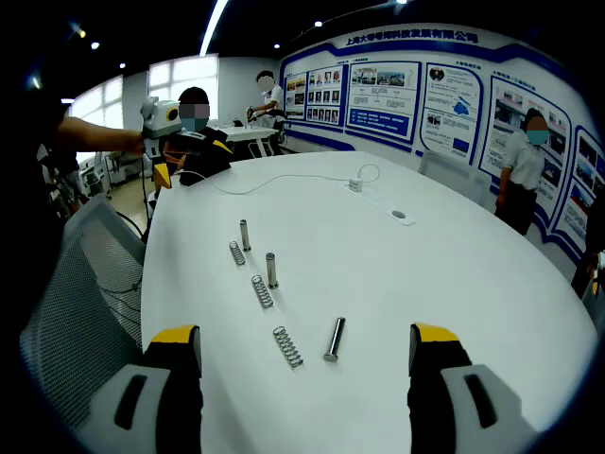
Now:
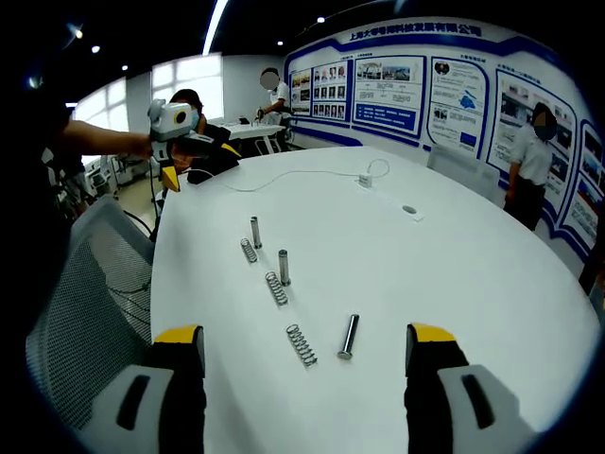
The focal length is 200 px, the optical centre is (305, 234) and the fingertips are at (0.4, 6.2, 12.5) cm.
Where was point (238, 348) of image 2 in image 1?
[227, 349]
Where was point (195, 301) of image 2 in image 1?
[185, 302]
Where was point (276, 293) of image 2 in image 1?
[261, 296]
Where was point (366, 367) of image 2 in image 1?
[353, 369]
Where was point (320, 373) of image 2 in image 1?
[307, 374]
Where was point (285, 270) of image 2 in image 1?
[272, 272]
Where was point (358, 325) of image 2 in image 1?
[344, 328]
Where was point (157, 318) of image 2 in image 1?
[147, 319]
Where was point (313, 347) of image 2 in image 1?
[299, 349]
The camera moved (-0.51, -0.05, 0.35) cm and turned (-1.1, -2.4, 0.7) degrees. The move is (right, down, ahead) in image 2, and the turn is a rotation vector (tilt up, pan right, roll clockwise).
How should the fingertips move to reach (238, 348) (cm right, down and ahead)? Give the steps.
In image 1: (227, 349)
Lens distortion: too large to triangulate
Estimated depth ≈ 19.4 cm
Right of the camera ≈ -7.7 cm
Down from the camera ≈ 13.1 cm
From the fingertips = (right, down, depth) - fingertips = (-7.7, 13.1, 19.4) - (0.4, 6.2, 12.5) = (-8.1, 6.9, 6.9) cm
Is that point where the fingertips would close? no
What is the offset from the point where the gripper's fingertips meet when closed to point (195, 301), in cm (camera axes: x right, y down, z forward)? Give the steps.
In image 1: (185, 302)
Lens distortion: too large to triangulate
Estimated depth ≈ 24.3 cm
Right of the camera ≈ -15.8 cm
Down from the camera ≈ 9.5 cm
From the fingertips = (right, down, depth) - fingertips = (-15.8, 9.5, 24.3) - (0.4, 6.2, 12.5) = (-16.2, 3.3, 11.8) cm
Is that point where the fingertips would close? no
